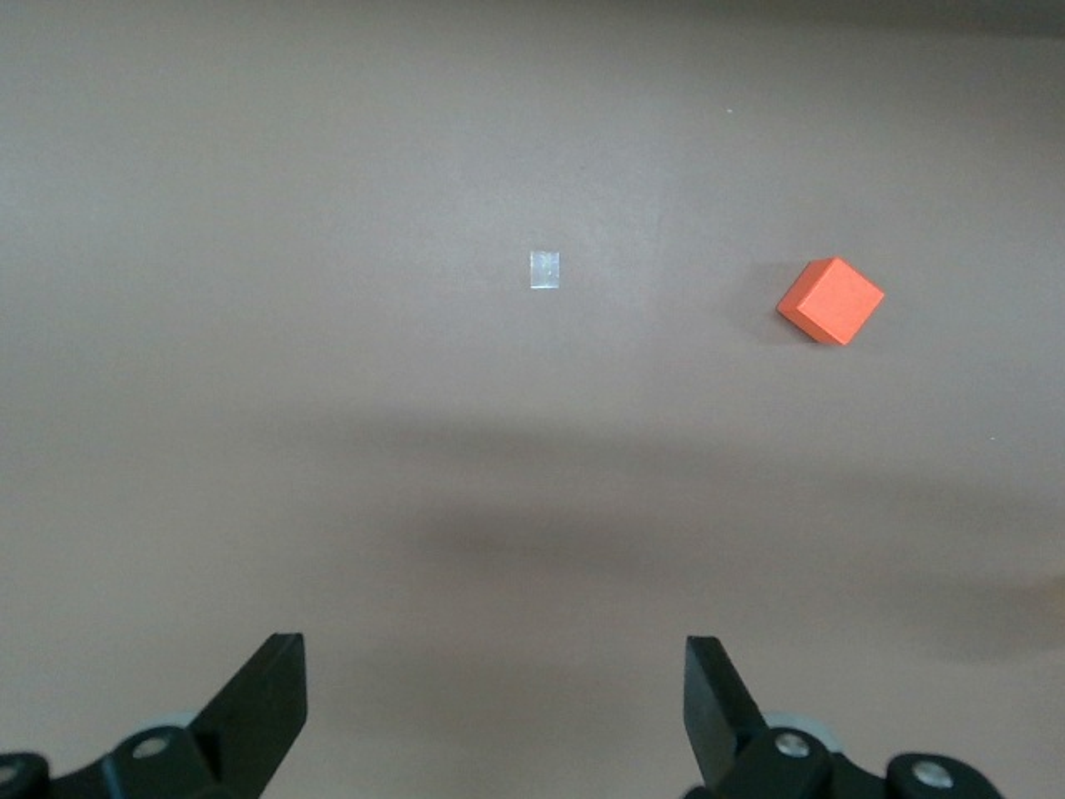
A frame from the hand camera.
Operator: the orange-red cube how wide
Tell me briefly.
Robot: About 62 mm.
